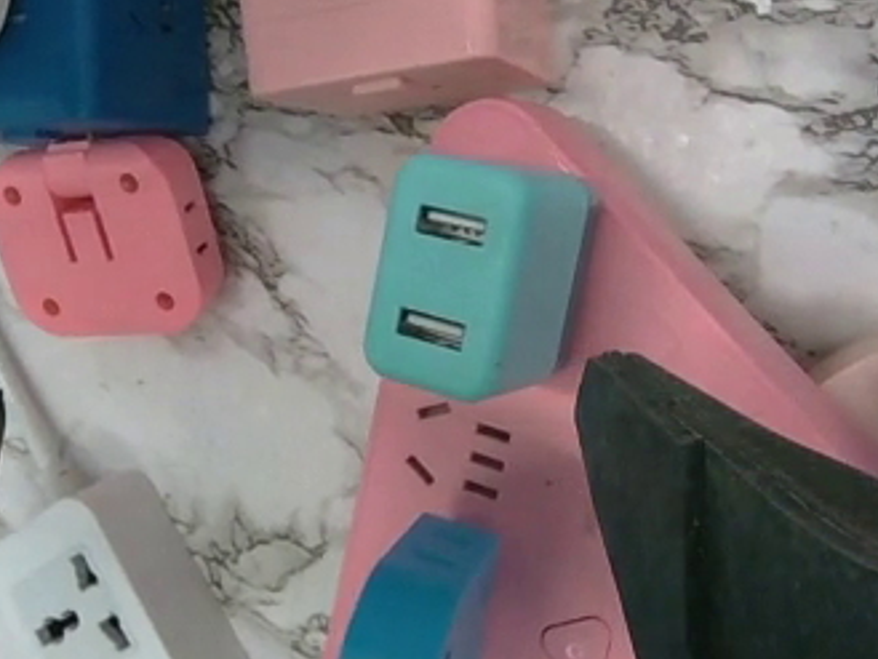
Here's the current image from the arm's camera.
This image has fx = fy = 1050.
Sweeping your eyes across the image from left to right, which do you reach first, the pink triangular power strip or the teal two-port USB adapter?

The teal two-port USB adapter

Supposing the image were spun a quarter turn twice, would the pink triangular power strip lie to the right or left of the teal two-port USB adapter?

Left

